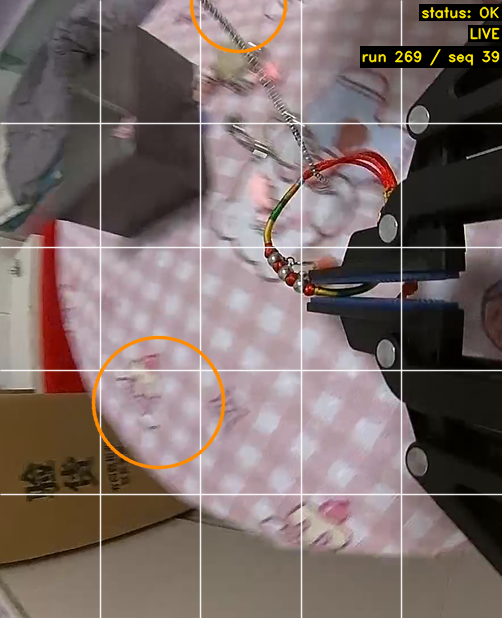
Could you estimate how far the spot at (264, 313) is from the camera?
7.4 in.

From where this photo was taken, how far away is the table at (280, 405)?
6.9 in.

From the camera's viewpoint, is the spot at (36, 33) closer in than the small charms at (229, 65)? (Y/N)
N.

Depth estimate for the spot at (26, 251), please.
48.3 in.

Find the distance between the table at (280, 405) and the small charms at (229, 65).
9.2 in.

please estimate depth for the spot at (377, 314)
3.4 in.

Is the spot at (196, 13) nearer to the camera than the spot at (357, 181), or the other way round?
The spot at (357, 181).

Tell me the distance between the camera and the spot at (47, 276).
46.6 in.

